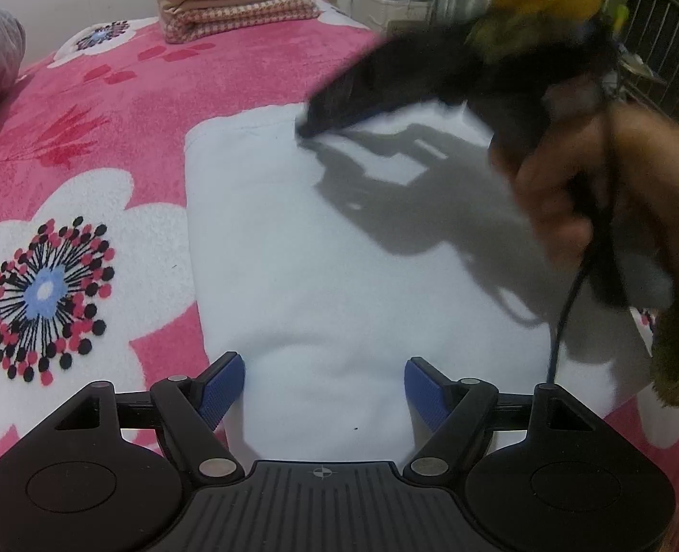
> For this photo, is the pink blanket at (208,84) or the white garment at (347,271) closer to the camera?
The white garment.
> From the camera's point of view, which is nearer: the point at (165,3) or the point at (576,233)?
The point at (576,233).
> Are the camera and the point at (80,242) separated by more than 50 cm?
No.
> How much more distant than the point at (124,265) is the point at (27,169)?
4.8 cm.
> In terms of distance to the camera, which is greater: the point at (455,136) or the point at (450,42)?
The point at (455,136).
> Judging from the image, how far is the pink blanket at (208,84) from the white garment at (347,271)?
28.7 cm.
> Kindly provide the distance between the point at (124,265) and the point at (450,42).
21.5 cm.
